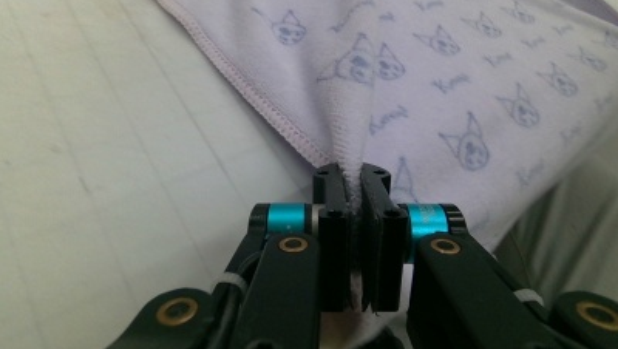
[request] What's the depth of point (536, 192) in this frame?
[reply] Approximately 16.3 cm.
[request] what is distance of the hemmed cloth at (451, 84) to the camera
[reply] Approximately 17.4 cm.
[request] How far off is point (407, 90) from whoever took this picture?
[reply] Approximately 16.2 cm.
